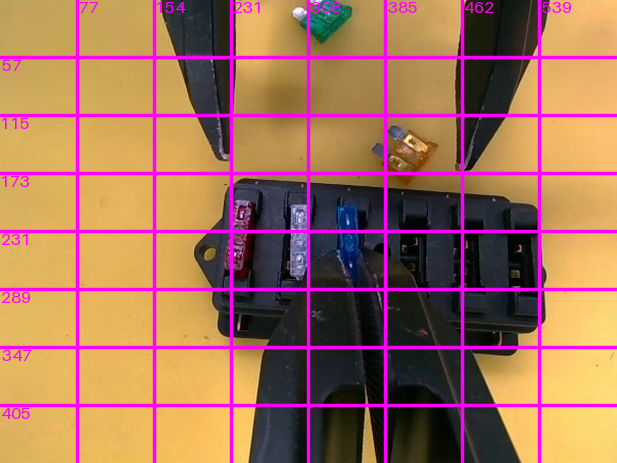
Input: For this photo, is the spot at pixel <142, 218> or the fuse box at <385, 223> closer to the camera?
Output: That's the fuse box at <385, 223>.
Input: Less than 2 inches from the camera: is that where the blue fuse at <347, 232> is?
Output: no
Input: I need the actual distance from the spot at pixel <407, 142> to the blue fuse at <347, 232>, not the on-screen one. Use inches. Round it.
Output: Approximately 2 inches.
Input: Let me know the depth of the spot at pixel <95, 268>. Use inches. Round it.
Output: Somewhere near 5 inches.
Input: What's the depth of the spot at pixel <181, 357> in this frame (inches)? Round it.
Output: That's 5 inches.
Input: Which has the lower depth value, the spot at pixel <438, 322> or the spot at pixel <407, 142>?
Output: The spot at pixel <438, 322>, by the look of it.
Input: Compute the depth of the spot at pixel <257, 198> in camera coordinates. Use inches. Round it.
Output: Depth: 4 inches.
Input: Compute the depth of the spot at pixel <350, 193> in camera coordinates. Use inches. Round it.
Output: Close to 4 inches.
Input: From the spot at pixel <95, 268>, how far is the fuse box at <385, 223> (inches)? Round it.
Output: Roughly 4 inches in a straight line.
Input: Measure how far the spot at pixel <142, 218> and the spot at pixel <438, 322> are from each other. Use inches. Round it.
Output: Approximately 4 inches.
